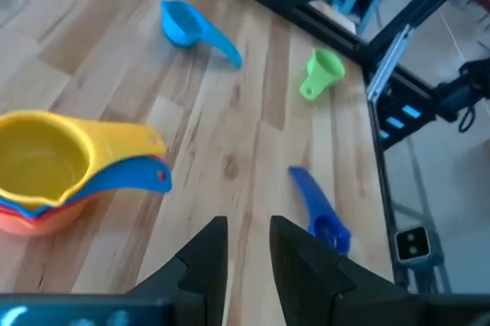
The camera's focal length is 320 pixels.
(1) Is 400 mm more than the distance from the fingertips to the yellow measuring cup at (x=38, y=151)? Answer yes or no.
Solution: yes
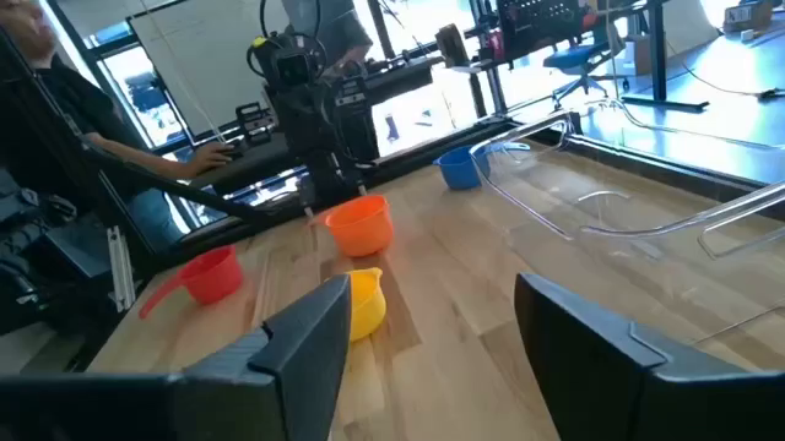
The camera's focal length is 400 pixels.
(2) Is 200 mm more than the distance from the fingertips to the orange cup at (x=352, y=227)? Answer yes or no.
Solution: no
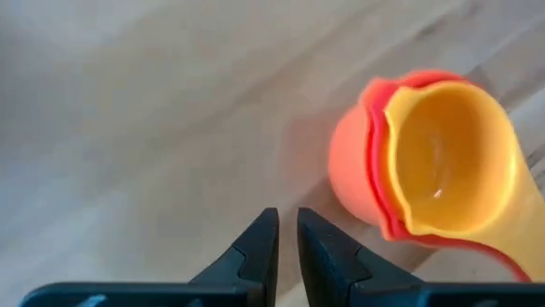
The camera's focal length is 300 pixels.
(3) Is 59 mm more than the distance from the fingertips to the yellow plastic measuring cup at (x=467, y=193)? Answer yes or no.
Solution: no
